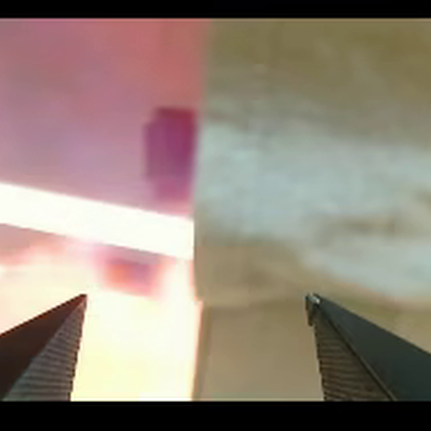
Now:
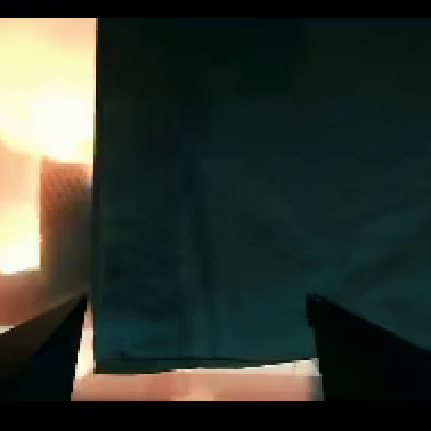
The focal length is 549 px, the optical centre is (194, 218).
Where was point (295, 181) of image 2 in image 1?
out of view
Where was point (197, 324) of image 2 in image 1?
out of view
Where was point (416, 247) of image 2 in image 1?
out of view
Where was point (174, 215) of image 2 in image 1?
out of view
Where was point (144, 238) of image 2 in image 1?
out of view
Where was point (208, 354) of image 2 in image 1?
out of view
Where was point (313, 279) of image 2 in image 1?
out of view
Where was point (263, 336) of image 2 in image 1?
out of view
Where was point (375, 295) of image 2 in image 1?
out of view
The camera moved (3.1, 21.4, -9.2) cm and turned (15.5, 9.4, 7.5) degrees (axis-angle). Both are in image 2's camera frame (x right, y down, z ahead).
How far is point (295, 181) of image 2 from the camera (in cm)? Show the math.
Match in image 1: out of view, so can't triangulate
Depth by eye: about 32.0 cm
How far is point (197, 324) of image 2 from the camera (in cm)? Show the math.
Match in image 1: out of view, so can't triangulate
Depth by eye: about 32.1 cm
